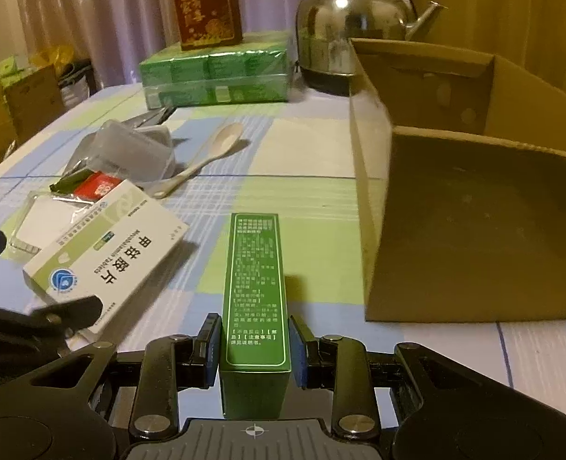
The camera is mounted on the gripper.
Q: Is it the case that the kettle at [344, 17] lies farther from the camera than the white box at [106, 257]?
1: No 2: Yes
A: 2
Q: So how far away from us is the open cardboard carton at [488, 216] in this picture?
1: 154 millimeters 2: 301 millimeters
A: 1
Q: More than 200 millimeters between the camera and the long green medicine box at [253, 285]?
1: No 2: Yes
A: 1
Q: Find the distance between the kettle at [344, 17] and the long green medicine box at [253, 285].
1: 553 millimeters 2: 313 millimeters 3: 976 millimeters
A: 1
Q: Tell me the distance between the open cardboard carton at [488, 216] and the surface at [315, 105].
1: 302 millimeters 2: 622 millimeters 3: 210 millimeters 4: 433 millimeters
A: 4
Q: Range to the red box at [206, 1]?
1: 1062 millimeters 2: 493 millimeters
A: 2
